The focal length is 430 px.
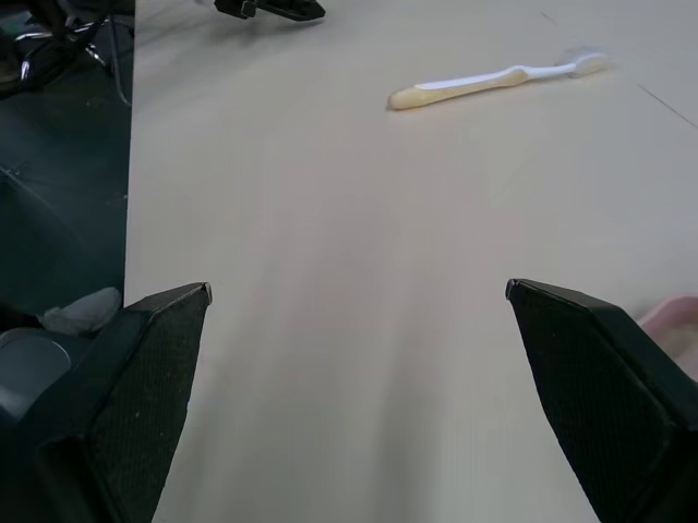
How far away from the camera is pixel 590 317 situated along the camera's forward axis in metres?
0.072

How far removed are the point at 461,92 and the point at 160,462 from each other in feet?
1.113

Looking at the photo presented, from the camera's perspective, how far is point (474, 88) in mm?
340

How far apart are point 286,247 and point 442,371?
117mm

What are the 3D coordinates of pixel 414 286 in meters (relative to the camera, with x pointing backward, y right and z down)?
(-0.237, 0.039, 0.014)

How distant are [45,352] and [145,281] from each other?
0.621 ft

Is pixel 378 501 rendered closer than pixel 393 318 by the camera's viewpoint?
Yes

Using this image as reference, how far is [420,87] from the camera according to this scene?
33.5cm

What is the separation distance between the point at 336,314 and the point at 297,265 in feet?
0.137

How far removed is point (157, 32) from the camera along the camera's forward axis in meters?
0.459

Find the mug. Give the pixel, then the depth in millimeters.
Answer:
(670, 321), 197 millimeters

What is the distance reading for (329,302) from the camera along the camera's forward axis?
0.236 metres

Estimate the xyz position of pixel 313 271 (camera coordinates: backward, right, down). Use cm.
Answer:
(-25.0, -1.7, 0.6)

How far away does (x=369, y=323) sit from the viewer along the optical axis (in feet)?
0.741

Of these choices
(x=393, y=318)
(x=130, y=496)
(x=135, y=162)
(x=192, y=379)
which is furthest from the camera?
(x=135, y=162)

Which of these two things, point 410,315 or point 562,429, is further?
point 410,315

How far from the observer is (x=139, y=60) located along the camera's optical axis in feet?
1.403

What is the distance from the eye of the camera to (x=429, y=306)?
8.97 inches
